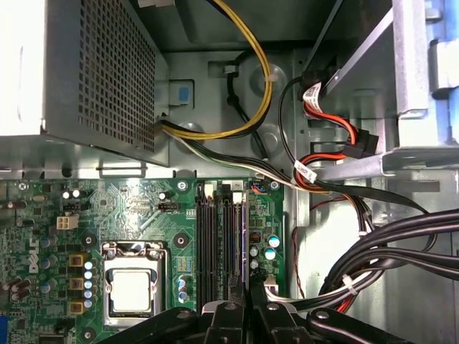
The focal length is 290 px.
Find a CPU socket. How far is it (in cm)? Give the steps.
Pixel: (136, 268)
Edges: (104, 284), (167, 284)
Size in pixels = 167 - 104 = 63 px
Physical size: about 4.9 cm
Distance from the camera = focal length * physical size / size in pixels = 290 * 4.9 / 63 = 22.6 cm
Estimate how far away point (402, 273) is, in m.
0.23
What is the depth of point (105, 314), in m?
0.22
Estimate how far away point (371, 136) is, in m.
0.15
